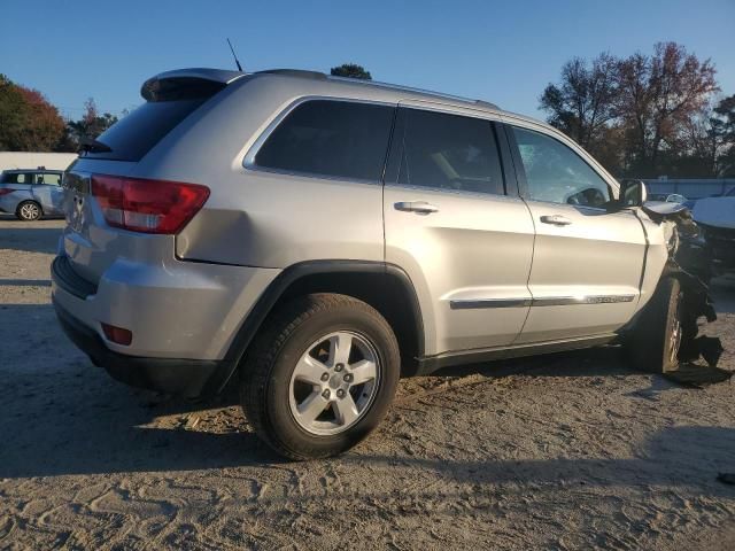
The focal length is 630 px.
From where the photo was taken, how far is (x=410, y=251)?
11.0 ft

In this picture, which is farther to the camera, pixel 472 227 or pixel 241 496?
pixel 472 227

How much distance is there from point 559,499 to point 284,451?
1.36m

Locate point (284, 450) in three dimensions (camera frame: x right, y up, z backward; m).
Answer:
(-0.42, -0.88, -3.17)

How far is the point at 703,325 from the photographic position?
6.91 meters

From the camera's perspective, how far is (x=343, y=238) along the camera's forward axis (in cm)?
314

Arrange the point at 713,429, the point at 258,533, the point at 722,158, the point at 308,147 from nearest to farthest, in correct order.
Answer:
the point at 258,533
the point at 308,147
the point at 713,429
the point at 722,158

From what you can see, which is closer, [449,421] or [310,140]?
[310,140]

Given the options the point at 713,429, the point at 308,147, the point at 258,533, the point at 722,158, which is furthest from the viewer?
the point at 722,158

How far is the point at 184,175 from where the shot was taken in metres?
2.84

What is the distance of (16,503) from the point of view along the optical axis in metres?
2.80

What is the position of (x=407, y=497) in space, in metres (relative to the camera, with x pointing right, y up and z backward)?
(0.19, -1.05, -2.96)

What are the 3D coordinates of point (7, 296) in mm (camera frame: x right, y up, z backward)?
(-4105, -242, -7168)

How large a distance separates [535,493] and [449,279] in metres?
1.21

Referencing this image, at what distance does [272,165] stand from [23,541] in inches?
75.9

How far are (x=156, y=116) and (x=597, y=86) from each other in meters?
55.1

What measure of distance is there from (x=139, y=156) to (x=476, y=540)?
2315 millimetres

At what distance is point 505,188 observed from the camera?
4.02 m

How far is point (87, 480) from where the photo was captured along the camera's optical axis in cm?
304

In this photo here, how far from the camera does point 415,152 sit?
362 cm

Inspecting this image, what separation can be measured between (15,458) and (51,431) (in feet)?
1.14

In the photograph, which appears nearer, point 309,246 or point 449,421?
point 309,246

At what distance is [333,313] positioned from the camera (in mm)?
3131
